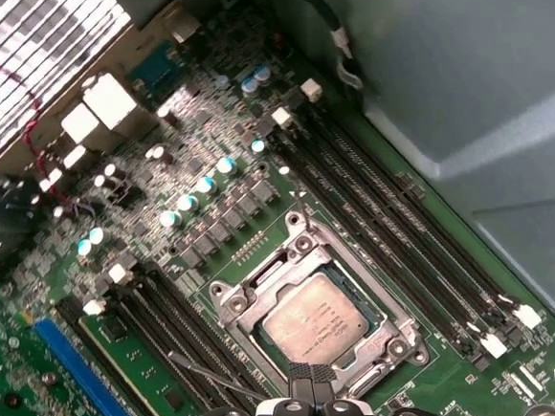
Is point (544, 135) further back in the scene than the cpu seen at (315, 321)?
No.

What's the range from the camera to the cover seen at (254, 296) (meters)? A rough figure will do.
Approx. 0.20 meters.

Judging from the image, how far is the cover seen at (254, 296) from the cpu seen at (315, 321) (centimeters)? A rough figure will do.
Approx. 3 centimeters.

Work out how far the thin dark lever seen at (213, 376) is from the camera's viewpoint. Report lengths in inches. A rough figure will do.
Approx. 8 inches.

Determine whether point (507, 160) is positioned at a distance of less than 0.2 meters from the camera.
Yes.

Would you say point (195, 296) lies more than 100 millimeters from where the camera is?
Yes.

